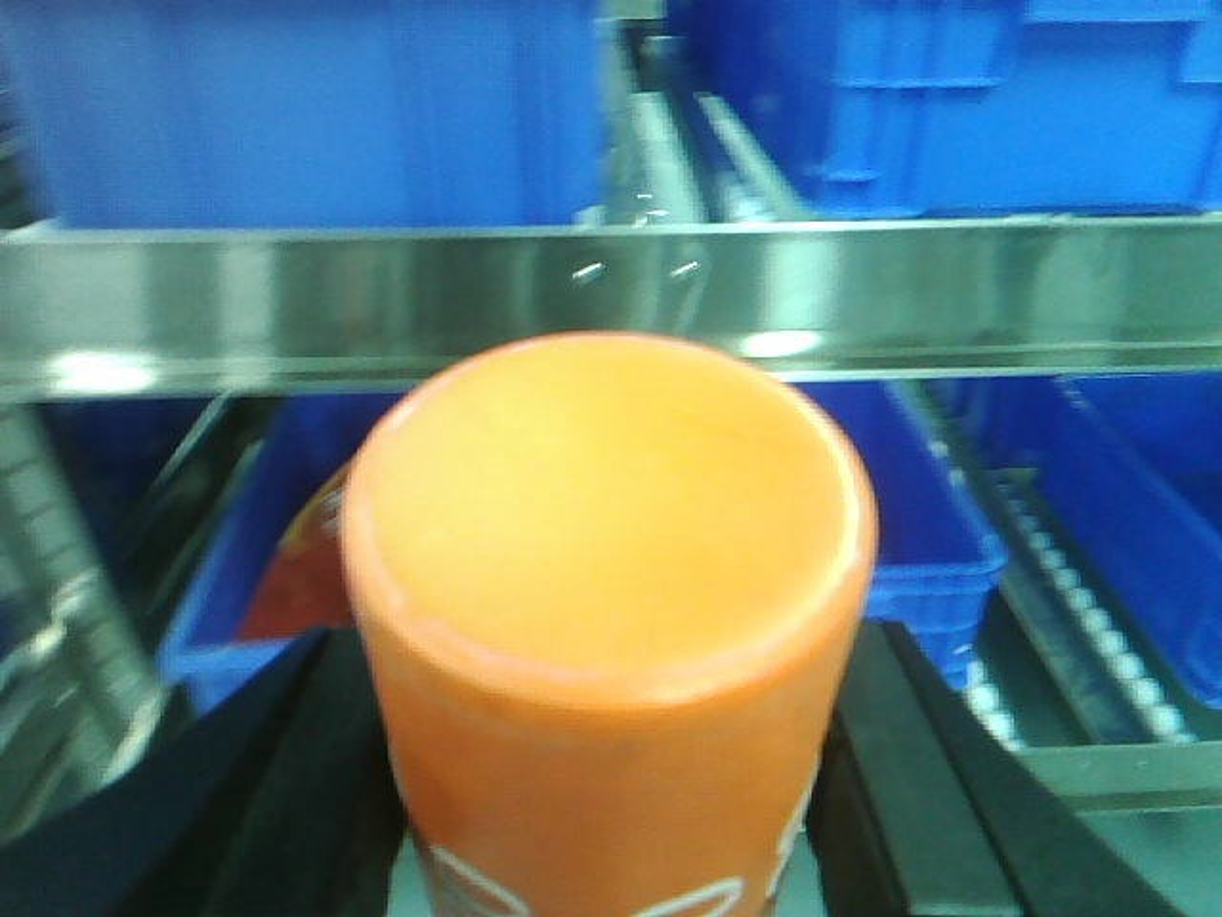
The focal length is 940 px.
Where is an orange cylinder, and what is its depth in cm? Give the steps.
Position in the image: (608, 533)
Edge pixels: (359, 624), (856, 624)
Apparent span = 856 − 359 = 497 px
Physical span ≈ 4.0 cm
Distance from the camera = focal length × physical span / apparent span = 940 × 4.0 / 497 = 7.6 cm
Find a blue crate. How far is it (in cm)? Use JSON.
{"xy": [176, 113], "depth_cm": 50.0}
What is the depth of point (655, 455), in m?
0.09
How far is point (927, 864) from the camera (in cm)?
7.1
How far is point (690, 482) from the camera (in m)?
0.08
